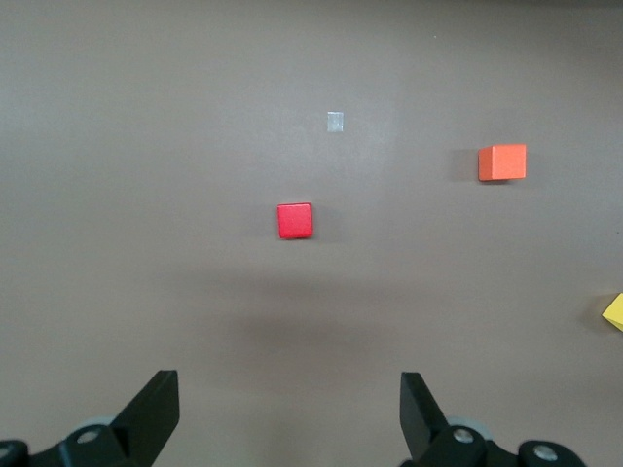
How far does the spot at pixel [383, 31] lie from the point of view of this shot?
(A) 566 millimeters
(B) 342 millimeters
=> A
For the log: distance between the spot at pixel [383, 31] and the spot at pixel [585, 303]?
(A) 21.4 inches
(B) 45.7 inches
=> A
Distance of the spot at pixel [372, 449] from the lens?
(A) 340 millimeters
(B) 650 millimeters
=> B
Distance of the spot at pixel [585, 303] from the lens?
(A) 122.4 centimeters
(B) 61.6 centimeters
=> B
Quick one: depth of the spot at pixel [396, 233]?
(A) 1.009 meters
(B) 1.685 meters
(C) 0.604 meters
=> C
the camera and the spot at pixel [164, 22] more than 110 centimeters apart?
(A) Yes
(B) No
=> B
